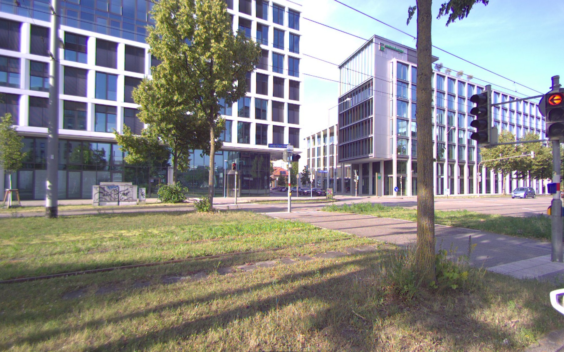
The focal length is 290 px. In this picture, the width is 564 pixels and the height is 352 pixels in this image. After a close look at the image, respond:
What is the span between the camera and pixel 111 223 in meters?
9.59

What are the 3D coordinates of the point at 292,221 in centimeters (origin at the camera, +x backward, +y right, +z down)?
(-942, 26, 135)

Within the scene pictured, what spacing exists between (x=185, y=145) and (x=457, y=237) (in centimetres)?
2112

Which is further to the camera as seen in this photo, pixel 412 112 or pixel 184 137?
pixel 184 137

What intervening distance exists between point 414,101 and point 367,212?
32.5 ft

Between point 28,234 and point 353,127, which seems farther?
point 353,127

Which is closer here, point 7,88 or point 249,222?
point 249,222

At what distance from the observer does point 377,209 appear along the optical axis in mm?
14639

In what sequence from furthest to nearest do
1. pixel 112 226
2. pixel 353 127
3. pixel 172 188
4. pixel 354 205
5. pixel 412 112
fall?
pixel 353 127, pixel 172 188, pixel 354 205, pixel 112 226, pixel 412 112

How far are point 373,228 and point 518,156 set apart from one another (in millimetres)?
57932

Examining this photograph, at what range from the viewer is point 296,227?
28.3ft

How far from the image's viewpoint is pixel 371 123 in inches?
2070

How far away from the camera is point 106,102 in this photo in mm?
31386

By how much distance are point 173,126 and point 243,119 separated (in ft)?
63.3

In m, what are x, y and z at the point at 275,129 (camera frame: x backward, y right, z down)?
(-41.80, -1.24, -6.77)

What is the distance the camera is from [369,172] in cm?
6133

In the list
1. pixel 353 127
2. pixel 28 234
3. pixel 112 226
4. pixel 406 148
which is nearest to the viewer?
pixel 28 234

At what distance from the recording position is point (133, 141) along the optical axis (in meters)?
19.8

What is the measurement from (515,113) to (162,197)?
93.8 metres

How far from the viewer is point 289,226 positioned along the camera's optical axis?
868 centimetres

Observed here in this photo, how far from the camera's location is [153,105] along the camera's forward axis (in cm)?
1347

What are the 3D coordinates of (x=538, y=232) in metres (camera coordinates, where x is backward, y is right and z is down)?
(-7.85, 6.91, 1.43)

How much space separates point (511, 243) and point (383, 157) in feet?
174
